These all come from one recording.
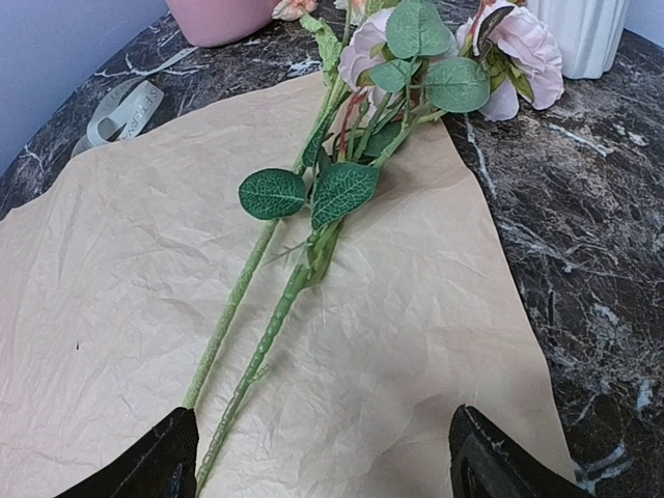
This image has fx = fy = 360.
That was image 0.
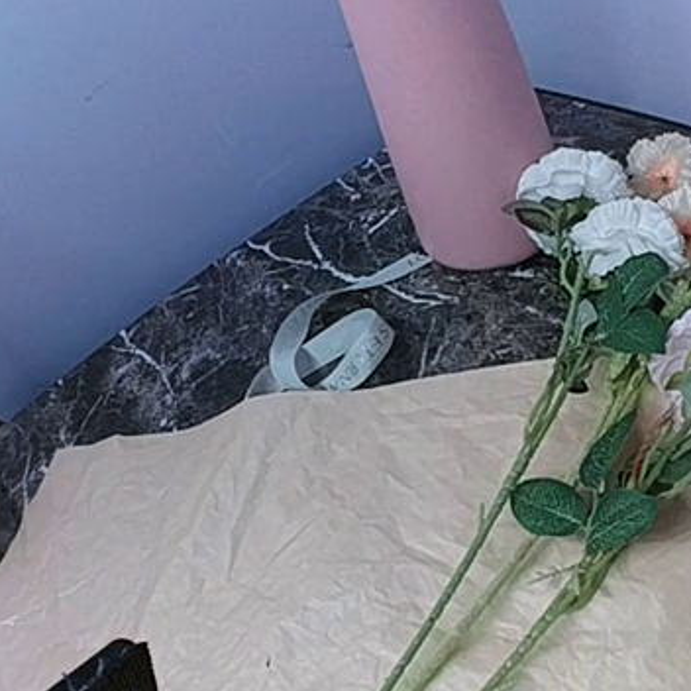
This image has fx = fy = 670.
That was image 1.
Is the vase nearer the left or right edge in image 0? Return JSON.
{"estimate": "left"}
